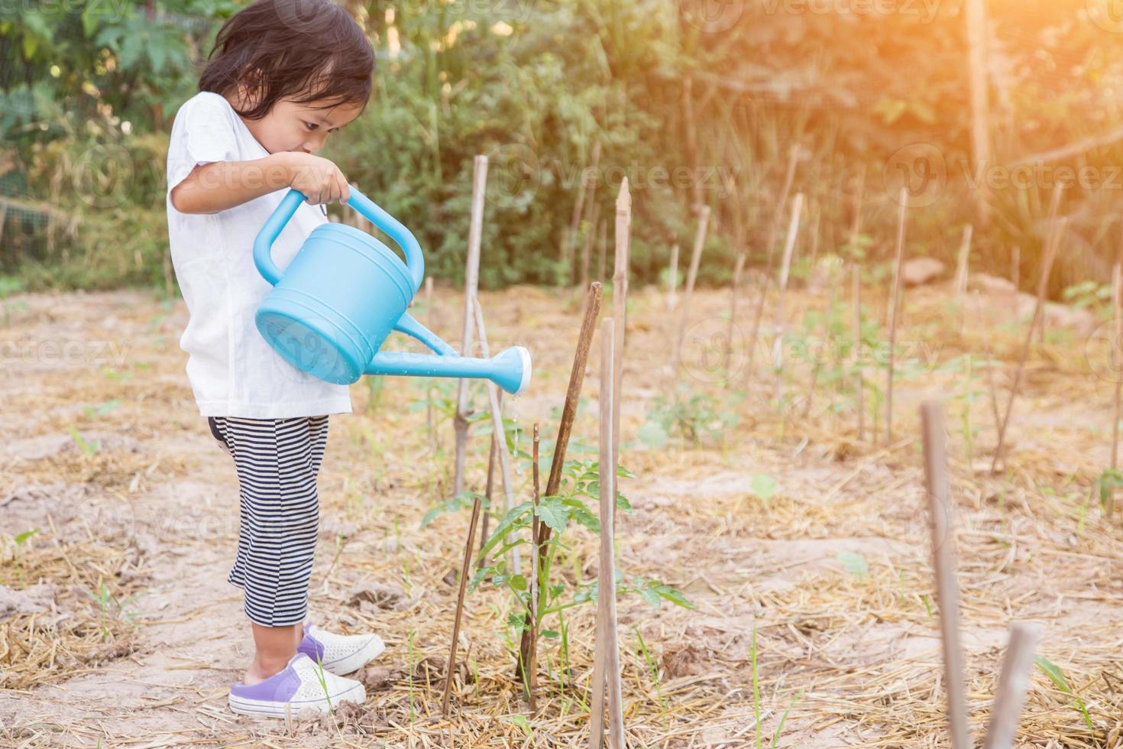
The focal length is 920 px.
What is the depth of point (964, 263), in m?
4.025
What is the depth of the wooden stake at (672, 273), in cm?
340.7
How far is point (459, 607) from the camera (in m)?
1.372
